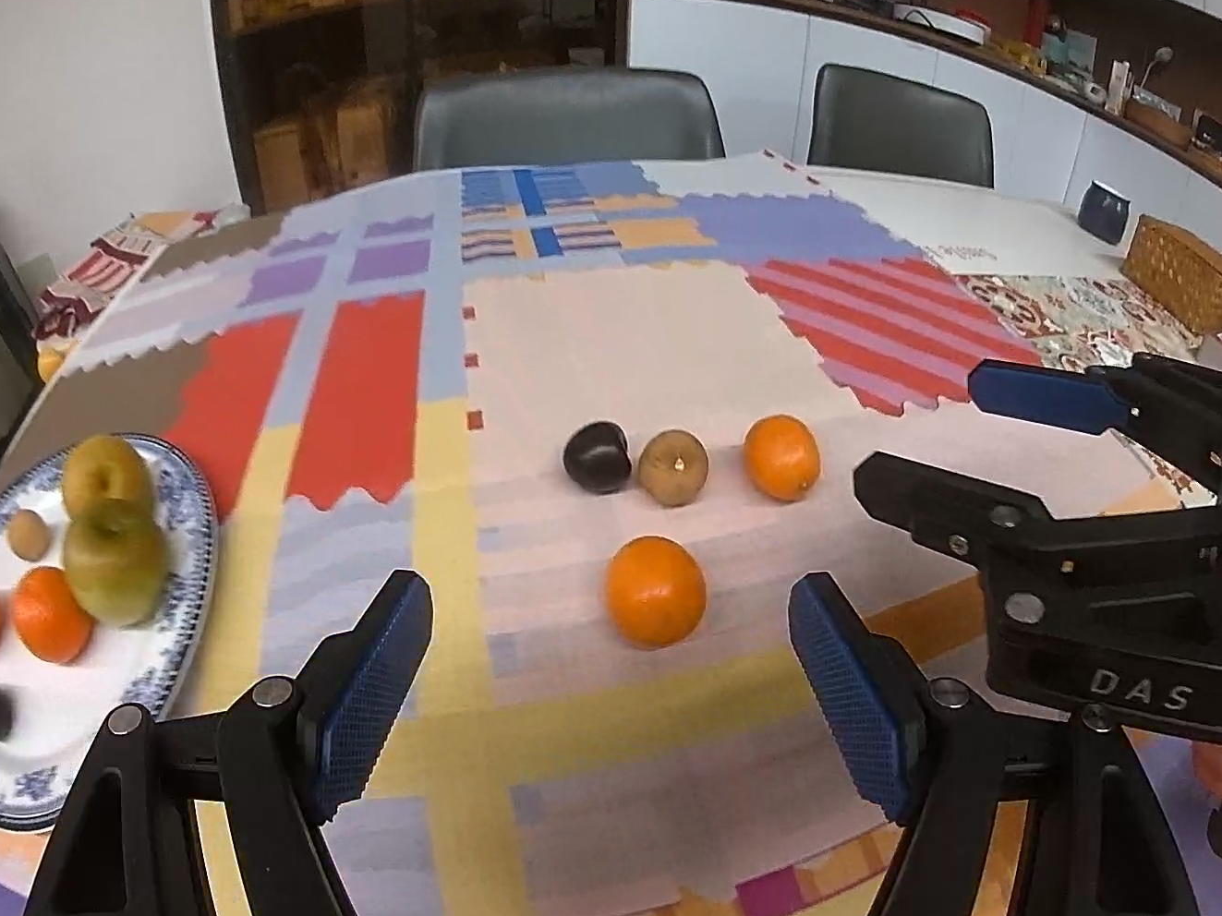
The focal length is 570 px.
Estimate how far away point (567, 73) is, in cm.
57.2
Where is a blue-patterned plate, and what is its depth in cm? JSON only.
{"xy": [193, 533], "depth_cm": 18.4}
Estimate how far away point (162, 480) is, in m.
0.205
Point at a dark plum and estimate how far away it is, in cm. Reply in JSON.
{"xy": [597, 457], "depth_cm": 21.6}
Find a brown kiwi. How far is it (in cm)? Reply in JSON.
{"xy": [673, 466], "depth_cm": 20.9}
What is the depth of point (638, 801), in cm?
13.8
